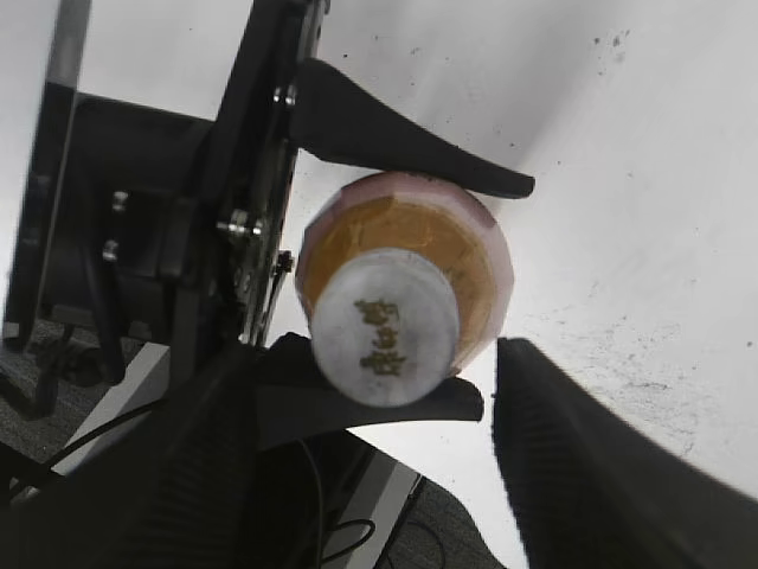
the cap at (381, 328) distance from fingertips: 17 millimetres.
